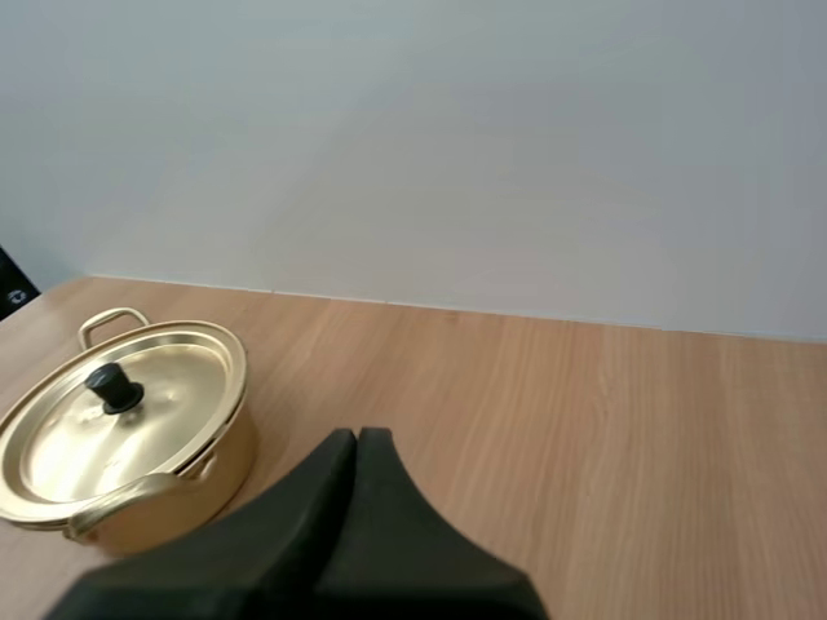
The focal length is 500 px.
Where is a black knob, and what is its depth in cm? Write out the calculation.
Pixel: (119, 394)
Endpoints: (100, 367), (129, 407)
Size in the image = sqrt((129 - 100)^2 + (407 - 367)^2) = 49 px
Actual size ≈ 3.1 cm
Depth = focal length * actual size / size in the image = 500 * 3.1 / 49 = 31.6 cm
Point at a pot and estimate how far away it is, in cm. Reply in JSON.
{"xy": [127, 446], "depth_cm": 29.8}
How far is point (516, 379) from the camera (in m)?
0.388
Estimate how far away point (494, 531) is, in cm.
29.5
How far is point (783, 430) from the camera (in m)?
0.313
